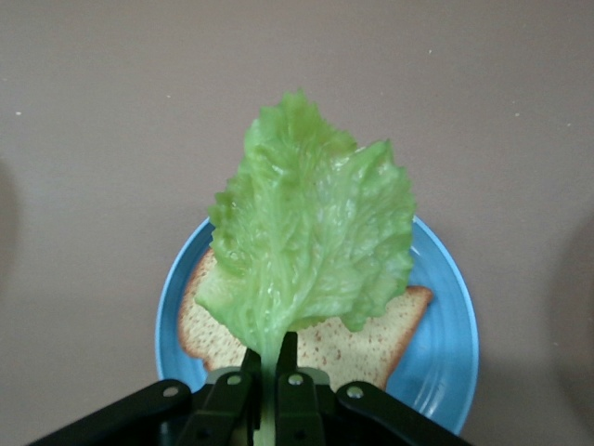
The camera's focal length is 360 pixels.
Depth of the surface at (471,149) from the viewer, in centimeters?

24.4cm.

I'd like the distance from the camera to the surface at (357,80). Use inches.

Approximately 10.6in.

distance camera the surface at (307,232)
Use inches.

5.3in.

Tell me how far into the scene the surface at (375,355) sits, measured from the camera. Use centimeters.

The surface at (375,355) sits about 21.1cm away.

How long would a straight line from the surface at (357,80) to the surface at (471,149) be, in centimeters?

About 9.7cm apart.

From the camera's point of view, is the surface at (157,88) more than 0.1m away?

yes

